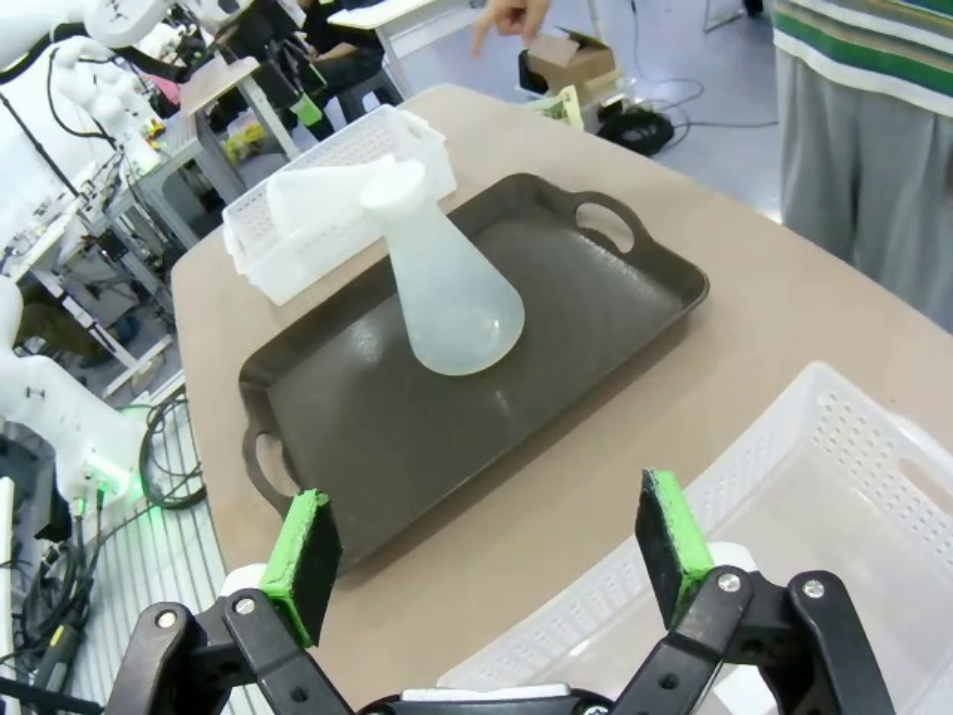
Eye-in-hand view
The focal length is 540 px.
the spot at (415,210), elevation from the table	0.163 metres
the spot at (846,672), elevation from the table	0.251 metres
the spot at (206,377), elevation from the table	0.000 metres
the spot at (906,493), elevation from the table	0.035 metres
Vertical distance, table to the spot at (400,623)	0.000 metres
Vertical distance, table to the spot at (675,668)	0.259 metres
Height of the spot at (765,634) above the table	0.240 metres
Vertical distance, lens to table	0.346 metres
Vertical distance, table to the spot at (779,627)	0.242 metres
